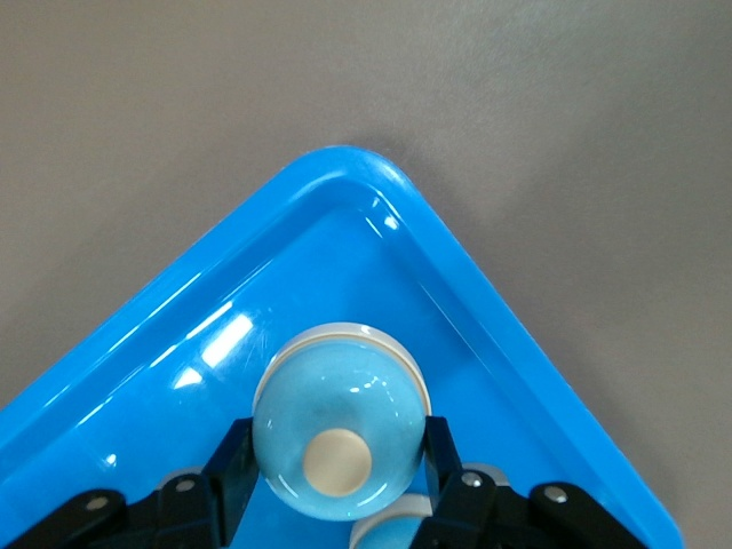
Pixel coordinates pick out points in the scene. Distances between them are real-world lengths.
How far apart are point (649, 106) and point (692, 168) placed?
1.44 inches

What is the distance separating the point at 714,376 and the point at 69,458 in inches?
13.47

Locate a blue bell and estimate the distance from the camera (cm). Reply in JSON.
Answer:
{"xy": [339, 421], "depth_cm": 13.2}

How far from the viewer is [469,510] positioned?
0.100 metres

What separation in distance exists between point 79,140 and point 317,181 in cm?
13.3

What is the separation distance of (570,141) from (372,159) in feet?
0.330

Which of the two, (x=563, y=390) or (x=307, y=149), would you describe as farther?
(x=307, y=149)

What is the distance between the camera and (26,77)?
0.221 m

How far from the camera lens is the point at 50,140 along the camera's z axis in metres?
0.224

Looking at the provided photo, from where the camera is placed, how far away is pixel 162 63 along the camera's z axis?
218 millimetres

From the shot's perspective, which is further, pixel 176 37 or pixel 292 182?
pixel 176 37

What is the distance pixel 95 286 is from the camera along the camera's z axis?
0.231 meters

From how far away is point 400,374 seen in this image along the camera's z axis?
0.469 feet

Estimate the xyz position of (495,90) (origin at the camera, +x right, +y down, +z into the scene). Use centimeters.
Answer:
(6.1, -8.9, 21.2)

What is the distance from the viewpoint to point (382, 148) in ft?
0.711

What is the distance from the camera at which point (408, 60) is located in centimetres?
21.2

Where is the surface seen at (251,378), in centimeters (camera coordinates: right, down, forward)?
(-6.1, 5.3, 23.0)
